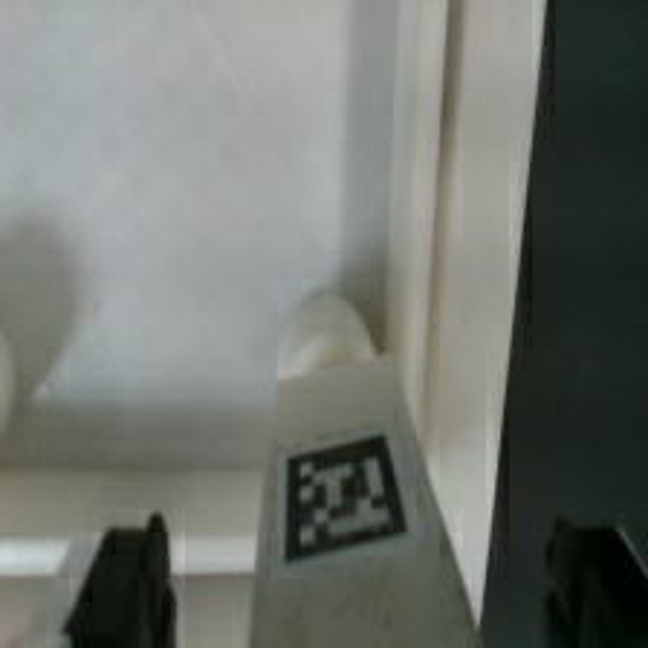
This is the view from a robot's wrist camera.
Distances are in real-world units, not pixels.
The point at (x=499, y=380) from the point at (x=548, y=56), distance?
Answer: 6.2 centimetres
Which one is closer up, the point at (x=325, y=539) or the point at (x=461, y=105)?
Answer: The point at (x=325, y=539)
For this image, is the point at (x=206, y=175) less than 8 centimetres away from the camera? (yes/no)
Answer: No
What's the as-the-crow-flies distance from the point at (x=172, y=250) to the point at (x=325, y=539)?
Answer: 8.2 centimetres
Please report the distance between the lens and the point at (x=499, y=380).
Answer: 12.7 centimetres
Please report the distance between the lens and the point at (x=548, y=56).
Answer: 14.4 centimetres
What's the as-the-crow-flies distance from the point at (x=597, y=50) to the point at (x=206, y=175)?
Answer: 12.4 centimetres
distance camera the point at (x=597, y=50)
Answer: 14.5 centimetres
